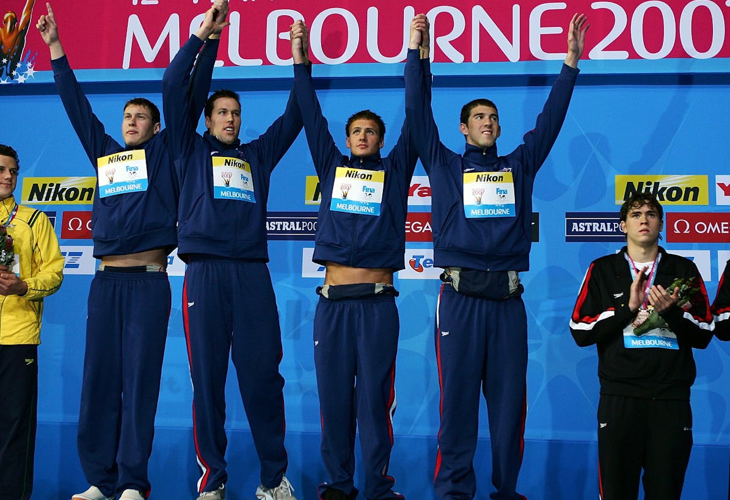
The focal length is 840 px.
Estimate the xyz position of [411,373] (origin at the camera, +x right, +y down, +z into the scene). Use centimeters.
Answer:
(28, 73, 497)

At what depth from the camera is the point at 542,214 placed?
16.3 ft

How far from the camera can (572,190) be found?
16.3 feet

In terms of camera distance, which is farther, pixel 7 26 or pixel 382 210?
pixel 7 26

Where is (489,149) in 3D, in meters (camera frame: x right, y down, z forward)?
(0.58, -0.46, 3.87)

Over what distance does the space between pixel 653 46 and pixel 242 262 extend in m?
2.75

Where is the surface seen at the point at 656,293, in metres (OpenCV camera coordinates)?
(1.16, 0.17, 3.31)

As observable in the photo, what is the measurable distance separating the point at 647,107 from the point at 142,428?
3.34 m

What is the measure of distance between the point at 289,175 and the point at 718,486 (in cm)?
306

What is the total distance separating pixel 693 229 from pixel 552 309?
93cm

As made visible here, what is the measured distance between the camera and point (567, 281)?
16.1 ft

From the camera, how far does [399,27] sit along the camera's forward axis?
510 cm

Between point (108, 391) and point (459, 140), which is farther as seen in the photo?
point (459, 140)

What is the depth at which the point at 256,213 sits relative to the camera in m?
3.94

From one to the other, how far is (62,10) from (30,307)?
2239 millimetres

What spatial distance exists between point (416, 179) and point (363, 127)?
48.3 inches

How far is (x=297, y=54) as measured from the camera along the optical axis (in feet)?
13.1

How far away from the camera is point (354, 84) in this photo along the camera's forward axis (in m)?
5.17

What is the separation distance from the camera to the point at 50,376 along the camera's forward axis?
527 centimetres

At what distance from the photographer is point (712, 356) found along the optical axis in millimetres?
4719

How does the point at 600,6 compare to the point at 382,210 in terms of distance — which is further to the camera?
the point at 600,6
